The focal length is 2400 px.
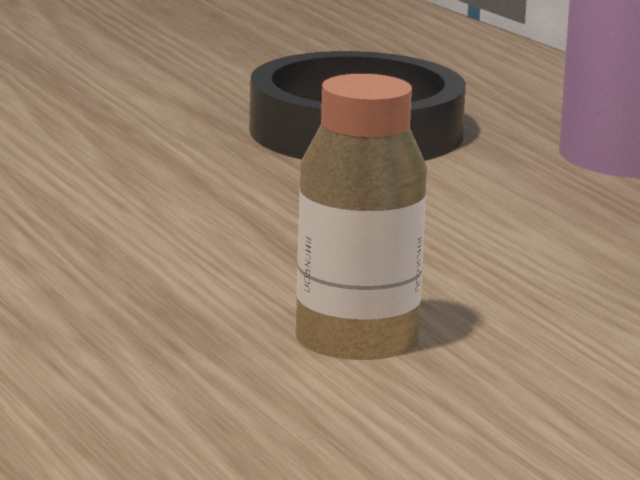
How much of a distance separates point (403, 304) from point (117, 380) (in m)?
0.101

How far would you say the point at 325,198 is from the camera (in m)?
0.801

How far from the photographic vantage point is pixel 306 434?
0.758m

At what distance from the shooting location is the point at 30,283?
2.867 ft

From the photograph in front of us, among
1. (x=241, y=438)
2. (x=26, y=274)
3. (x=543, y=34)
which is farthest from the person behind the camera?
(x=543, y=34)

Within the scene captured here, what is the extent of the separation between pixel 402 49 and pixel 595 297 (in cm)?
33.6

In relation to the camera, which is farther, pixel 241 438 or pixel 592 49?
pixel 592 49

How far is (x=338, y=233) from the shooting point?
802 millimetres

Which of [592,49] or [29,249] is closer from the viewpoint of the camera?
[29,249]

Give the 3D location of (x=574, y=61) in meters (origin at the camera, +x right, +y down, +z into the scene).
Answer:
(0.108, -0.075, 1.014)

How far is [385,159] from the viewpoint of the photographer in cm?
79.7

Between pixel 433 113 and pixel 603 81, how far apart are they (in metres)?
0.073

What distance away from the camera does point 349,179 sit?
795mm

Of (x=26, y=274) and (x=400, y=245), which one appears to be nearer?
(x=400, y=245)

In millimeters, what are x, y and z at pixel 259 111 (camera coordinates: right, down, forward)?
(-26, -55, 1033)

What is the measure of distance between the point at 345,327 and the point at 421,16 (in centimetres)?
46.2

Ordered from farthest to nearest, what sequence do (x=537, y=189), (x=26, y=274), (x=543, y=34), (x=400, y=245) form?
(x=543, y=34) > (x=537, y=189) > (x=26, y=274) > (x=400, y=245)

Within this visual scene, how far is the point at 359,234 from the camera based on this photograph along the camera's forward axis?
80.1 cm

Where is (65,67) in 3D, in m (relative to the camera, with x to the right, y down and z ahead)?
(-0.121, -0.082, 1.139)

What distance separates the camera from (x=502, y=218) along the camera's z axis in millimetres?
957

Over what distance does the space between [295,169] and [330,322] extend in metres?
0.201

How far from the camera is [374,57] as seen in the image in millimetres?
1084

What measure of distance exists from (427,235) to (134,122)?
0.602 feet
